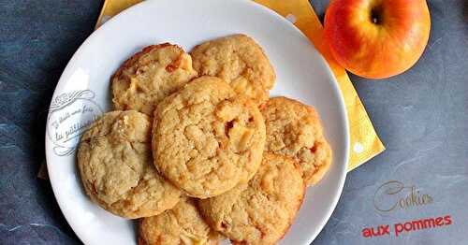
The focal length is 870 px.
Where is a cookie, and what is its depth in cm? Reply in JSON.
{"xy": [208, 137], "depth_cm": 56.8}
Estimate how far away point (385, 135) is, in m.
0.65
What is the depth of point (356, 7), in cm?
58.9
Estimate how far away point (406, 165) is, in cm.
64.8
